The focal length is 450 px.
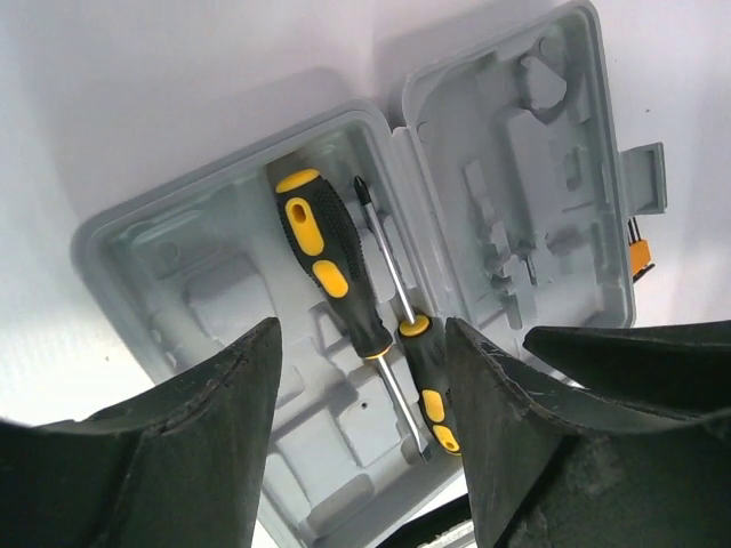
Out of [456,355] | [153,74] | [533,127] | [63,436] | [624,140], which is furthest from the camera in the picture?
[624,140]

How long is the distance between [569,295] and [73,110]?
263mm

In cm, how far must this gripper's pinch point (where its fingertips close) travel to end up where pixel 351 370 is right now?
6.0

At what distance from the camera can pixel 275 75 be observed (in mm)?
173

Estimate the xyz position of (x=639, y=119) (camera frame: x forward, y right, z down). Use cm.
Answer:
(28.0, 17.2, -9.9)

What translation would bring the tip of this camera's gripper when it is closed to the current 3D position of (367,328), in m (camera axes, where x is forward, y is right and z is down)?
(0.040, 0.002, 0.004)

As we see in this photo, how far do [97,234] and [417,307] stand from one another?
5.21 inches

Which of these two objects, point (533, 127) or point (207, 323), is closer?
point (207, 323)

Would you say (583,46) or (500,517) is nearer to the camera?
(500,517)

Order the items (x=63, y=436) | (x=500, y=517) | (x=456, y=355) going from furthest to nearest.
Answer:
(x=456, y=355) → (x=500, y=517) → (x=63, y=436)

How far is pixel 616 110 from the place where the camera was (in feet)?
0.878

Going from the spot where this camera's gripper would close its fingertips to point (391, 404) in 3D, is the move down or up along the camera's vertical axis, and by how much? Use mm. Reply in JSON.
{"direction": "down", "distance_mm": 44}

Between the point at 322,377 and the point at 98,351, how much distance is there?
91mm

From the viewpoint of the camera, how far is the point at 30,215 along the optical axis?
0.481 feet

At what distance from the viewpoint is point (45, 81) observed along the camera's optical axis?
0.462 feet

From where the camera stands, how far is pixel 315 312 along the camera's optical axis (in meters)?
0.196

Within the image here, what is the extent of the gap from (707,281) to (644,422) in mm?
385

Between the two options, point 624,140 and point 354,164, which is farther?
point 624,140

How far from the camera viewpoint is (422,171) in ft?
0.616

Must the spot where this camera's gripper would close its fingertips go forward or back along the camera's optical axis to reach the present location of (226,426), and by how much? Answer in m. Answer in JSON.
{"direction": "back", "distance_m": 0.057}

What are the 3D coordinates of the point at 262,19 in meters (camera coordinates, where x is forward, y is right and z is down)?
(0.166, -0.040, -0.096)

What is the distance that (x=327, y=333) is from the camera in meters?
0.198

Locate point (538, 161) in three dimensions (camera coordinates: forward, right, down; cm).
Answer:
(22.5, 8.6, -5.8)

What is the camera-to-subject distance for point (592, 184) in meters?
0.257

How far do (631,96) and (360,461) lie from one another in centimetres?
26.7

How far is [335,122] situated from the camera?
16.6cm

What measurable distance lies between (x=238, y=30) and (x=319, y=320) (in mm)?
119
